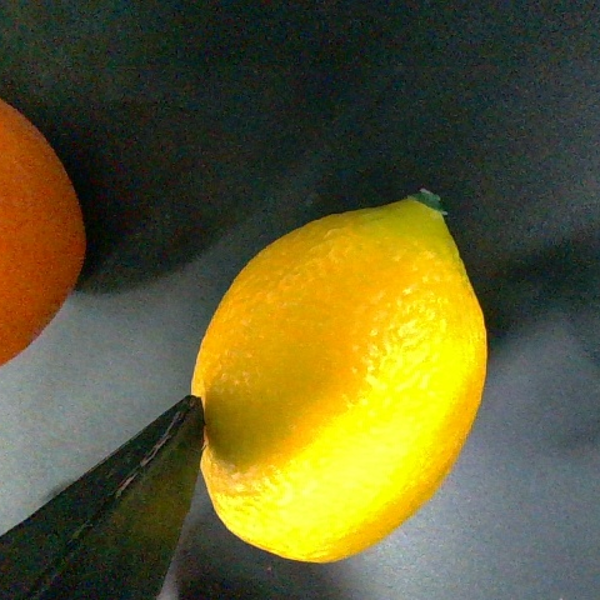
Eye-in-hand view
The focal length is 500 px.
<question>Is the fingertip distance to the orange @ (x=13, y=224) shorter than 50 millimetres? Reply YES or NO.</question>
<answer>NO</answer>
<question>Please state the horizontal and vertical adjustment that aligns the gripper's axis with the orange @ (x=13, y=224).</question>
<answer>left: 3.9 inches, then up: 0.9 inches</answer>
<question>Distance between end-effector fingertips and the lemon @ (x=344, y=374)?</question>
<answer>0.8 inches</answer>
